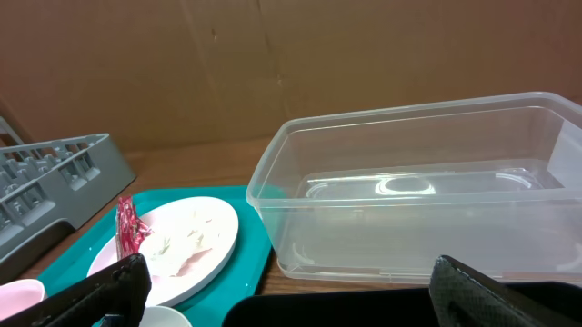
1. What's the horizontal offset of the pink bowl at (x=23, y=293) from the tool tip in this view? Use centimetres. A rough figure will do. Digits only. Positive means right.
-29
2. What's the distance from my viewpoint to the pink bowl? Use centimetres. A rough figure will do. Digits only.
32
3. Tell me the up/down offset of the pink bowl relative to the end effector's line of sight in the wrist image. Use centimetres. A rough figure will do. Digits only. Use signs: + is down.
20
